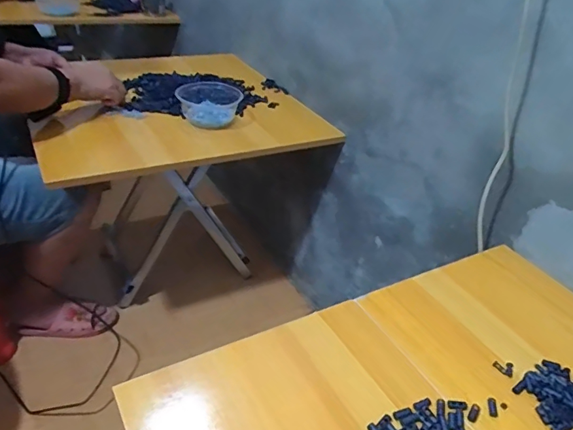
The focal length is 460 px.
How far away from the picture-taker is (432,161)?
2.806ft

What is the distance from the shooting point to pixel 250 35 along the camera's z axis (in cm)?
137.4

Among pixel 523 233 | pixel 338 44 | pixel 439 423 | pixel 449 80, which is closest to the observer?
pixel 439 423

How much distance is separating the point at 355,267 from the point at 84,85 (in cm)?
67.6

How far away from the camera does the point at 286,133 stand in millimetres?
1052

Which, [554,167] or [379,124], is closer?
[554,167]

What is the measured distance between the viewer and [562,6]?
0.609 metres

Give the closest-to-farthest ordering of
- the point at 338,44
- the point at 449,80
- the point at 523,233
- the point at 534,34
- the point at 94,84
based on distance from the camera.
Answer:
the point at 534,34
the point at 523,233
the point at 449,80
the point at 94,84
the point at 338,44

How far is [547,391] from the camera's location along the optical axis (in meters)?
0.495

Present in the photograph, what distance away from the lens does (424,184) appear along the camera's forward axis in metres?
0.876

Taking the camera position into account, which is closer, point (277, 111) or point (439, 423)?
point (439, 423)

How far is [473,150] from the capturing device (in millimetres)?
774

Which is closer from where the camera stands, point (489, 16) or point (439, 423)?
point (439, 423)

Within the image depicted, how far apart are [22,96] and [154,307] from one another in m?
0.607

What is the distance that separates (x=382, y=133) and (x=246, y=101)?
1.106ft

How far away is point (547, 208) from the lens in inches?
26.17

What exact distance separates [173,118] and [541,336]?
80.5 cm

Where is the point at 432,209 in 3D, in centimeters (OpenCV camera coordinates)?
(26.8, -1.0, 86.3)

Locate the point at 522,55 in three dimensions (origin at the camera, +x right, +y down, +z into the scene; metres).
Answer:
(0.324, -0.218, 0.646)

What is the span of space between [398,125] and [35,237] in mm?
751

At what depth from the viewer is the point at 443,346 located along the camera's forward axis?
0.538 m

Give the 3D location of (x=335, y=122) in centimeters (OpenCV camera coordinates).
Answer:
(11.3, -21.4, 107.6)

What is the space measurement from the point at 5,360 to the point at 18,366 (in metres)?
0.031
